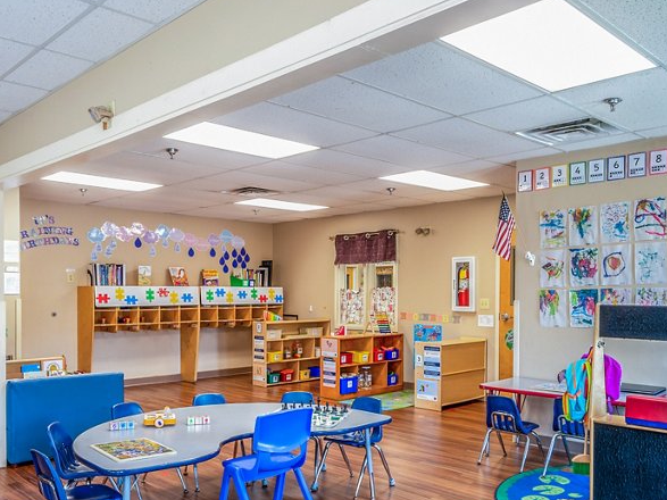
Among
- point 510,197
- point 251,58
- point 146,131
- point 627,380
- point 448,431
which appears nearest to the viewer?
point 251,58

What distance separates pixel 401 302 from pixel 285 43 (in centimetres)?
755

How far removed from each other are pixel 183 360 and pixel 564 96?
7758mm

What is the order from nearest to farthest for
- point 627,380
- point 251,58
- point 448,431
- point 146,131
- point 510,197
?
point 251,58, point 146,131, point 627,380, point 448,431, point 510,197

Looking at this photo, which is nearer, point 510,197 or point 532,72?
point 532,72

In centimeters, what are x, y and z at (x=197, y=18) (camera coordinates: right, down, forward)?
(-70, -116, 325)

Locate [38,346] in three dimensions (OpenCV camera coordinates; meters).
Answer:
(-4.32, 1.43, 8.83)

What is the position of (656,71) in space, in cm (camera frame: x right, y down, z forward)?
(187, -102, 372)

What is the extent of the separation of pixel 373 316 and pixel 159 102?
7.38 meters

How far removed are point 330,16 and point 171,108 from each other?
1.19 metres

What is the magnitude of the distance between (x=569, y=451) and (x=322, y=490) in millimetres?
2505

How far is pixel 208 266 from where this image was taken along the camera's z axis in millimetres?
10758

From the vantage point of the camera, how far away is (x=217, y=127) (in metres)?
4.94

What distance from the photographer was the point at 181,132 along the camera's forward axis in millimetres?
5084

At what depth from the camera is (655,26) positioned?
3.12 metres

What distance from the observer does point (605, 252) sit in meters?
5.52

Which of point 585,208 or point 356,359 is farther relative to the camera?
point 356,359

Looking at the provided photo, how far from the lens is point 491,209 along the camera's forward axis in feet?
29.0

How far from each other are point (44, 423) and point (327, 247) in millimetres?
6443

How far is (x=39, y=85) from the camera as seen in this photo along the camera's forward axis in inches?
171

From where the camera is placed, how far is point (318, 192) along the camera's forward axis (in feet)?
26.5

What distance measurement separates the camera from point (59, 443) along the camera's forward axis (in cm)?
378

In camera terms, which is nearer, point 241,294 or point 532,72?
point 532,72
